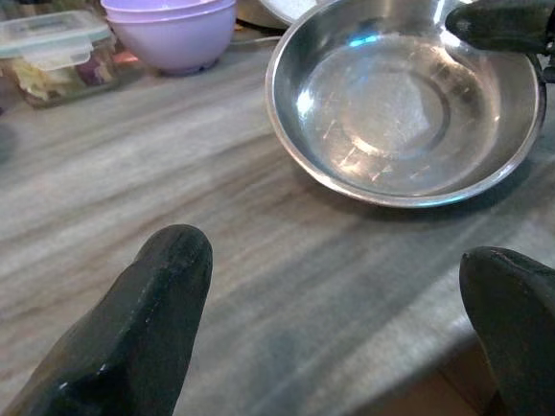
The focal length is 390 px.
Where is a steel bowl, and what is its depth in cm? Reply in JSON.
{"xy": [404, 117], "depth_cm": 24.5}
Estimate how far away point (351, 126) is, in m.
0.245
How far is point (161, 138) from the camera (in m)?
0.297
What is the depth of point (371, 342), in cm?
15.0
